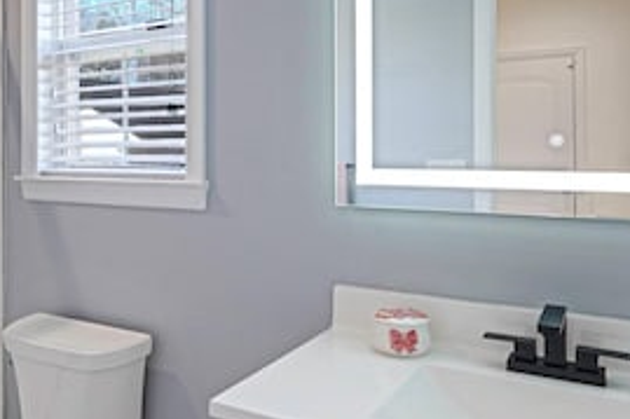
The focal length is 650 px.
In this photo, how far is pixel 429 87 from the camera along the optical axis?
4.91 feet

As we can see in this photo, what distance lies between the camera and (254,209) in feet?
5.41

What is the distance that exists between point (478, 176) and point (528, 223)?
0.43 ft

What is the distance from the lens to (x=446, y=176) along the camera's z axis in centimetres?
148

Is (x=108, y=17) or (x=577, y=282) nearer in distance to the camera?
(x=577, y=282)

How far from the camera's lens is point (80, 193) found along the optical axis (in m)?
1.87

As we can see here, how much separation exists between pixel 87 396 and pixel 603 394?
117 centimetres

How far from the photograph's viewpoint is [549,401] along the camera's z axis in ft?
4.16

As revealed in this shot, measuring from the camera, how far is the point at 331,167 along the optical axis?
1.56 meters

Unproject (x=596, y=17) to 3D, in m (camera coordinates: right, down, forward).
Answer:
(0.52, -0.37, 1.36)

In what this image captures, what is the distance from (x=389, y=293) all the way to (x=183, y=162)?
0.64 metres

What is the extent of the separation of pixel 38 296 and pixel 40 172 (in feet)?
1.33

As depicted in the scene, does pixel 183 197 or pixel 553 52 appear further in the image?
pixel 183 197

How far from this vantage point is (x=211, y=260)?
1.71 m

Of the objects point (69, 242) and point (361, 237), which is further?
point (69, 242)

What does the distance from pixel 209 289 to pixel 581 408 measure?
876mm

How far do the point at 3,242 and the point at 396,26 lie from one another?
1.44 m

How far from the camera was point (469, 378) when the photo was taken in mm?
1324

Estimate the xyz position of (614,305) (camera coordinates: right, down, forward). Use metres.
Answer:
(0.54, 0.17, 1.36)

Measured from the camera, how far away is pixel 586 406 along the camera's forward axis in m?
1.24

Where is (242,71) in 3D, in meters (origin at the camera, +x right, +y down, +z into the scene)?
(-0.19, -0.35, 1.63)
